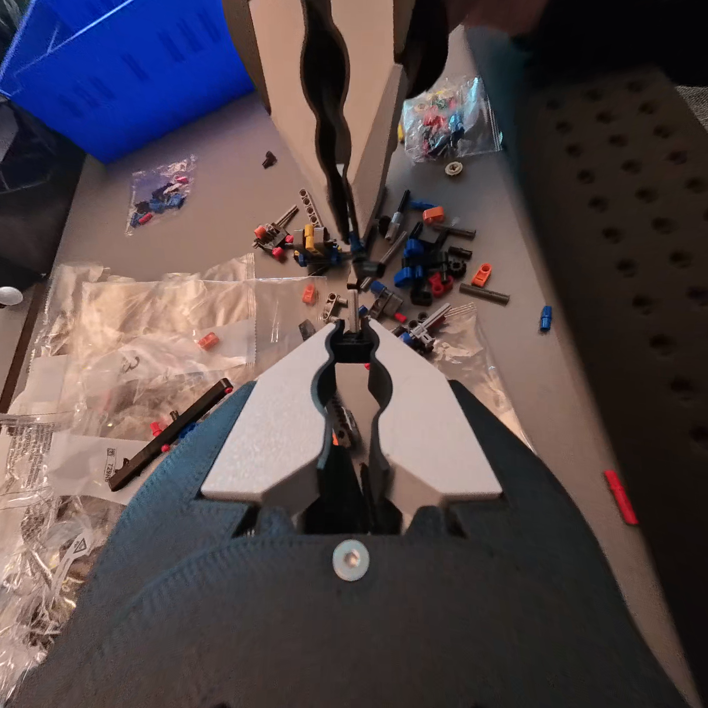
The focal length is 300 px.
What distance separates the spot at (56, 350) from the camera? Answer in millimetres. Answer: 267 millimetres
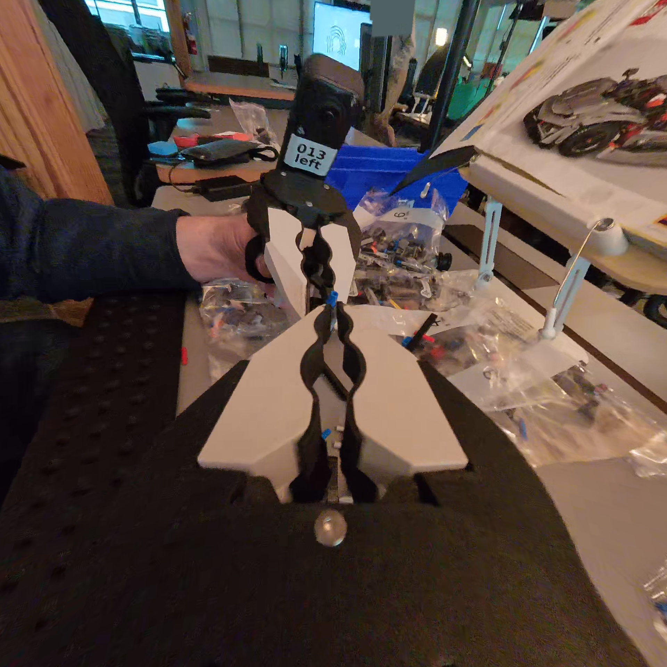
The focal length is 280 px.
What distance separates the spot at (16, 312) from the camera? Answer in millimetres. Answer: 740 millimetres
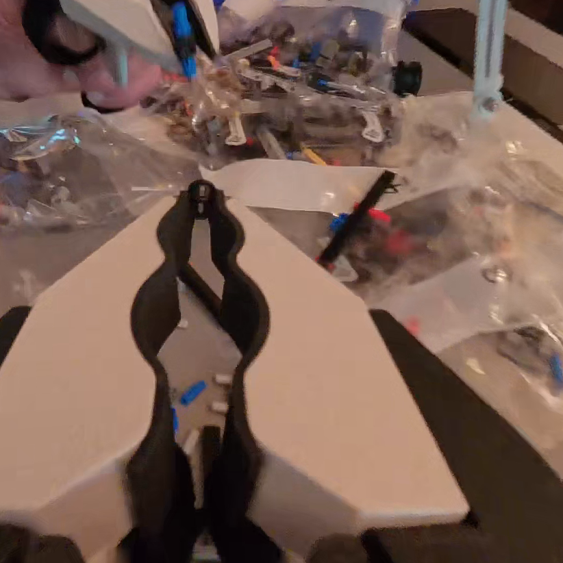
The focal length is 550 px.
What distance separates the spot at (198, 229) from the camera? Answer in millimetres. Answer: 132 millimetres
